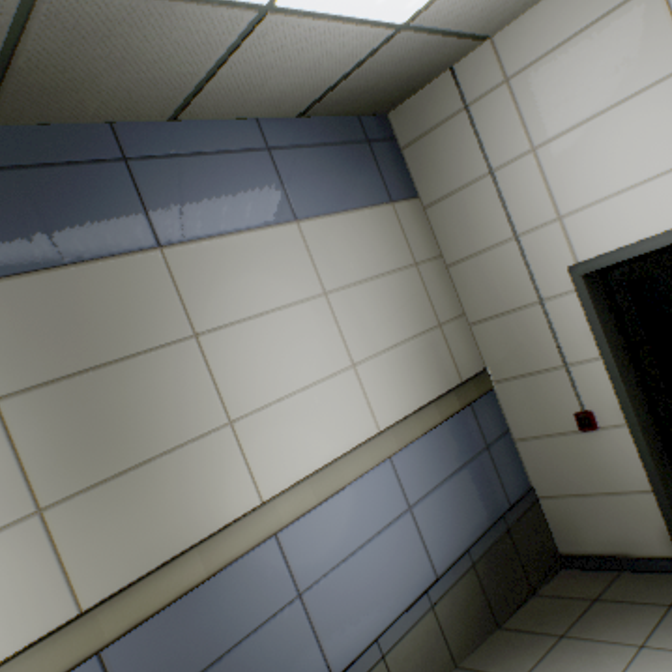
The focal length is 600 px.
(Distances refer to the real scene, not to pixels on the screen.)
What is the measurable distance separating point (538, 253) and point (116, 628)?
3.44 meters

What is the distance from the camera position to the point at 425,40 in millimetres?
3668

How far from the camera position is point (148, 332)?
3.03 metres

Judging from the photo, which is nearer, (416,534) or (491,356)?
(416,534)

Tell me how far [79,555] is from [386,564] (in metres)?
1.83

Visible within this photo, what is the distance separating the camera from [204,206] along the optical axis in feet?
11.3

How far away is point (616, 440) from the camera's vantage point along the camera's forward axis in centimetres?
421

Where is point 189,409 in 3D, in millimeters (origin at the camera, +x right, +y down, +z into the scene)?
(-745, 377, 3062)

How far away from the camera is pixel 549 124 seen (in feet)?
13.0

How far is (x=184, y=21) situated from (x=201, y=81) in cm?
58

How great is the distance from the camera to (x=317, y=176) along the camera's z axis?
4.10 meters

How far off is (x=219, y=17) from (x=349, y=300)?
1884 mm

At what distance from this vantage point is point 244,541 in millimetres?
3009

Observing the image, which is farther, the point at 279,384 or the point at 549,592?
the point at 549,592

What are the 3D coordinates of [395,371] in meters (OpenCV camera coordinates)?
(0.42, 0.25, 4.12)

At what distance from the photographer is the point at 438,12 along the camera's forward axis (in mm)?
3371

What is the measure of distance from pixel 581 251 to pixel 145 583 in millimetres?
3304

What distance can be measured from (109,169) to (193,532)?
74.4 inches

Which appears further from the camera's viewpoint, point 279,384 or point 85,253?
point 279,384

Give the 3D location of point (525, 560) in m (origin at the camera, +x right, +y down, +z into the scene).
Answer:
(1.43, 1.70, 4.48)

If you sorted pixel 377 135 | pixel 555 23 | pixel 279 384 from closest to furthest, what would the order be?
pixel 279 384 < pixel 555 23 < pixel 377 135

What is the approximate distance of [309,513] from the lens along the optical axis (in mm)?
3370

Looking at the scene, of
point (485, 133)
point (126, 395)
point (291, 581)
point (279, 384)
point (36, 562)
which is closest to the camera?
point (36, 562)
